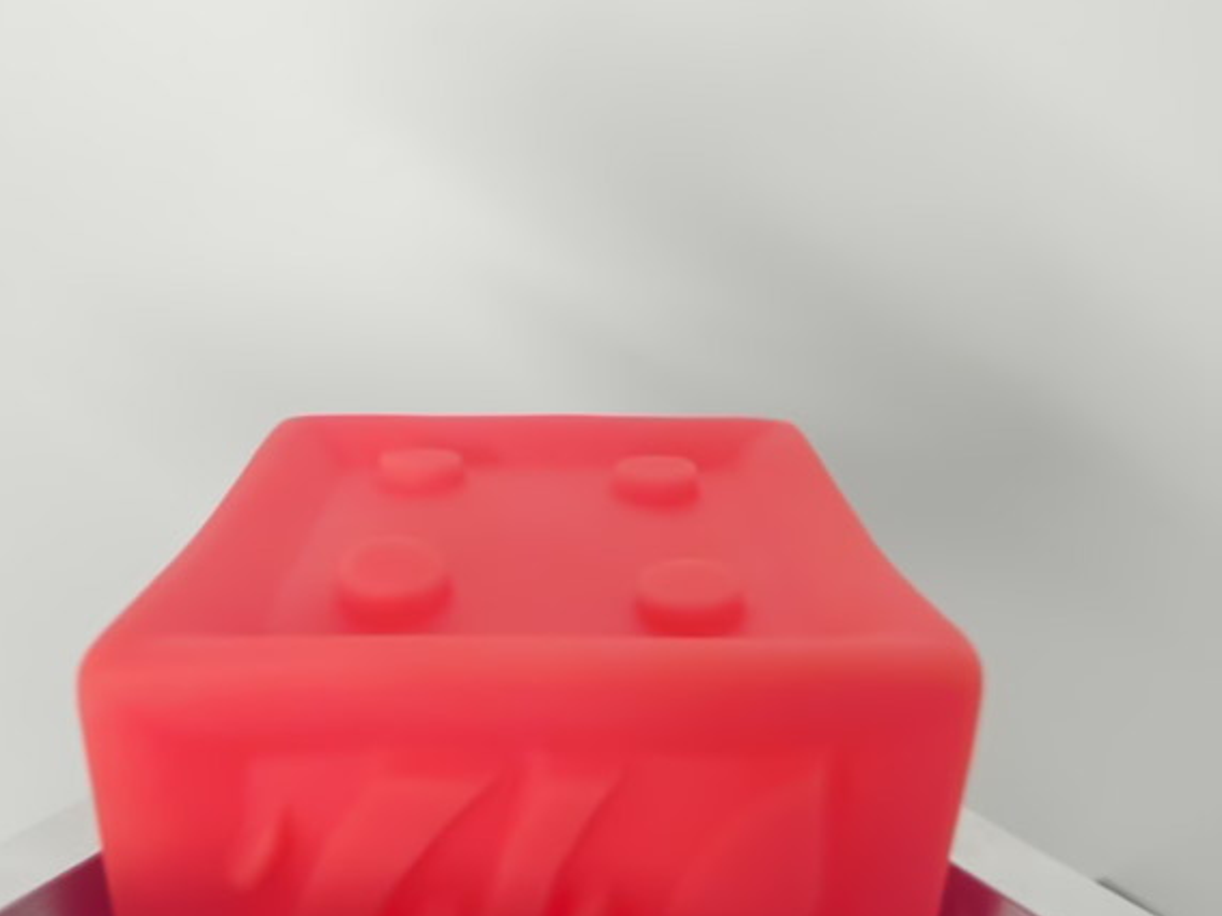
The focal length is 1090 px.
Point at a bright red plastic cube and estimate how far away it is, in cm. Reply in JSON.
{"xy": [481, 688], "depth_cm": 6.7}
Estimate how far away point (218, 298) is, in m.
0.253
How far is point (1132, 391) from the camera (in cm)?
25.9
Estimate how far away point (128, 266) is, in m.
0.251
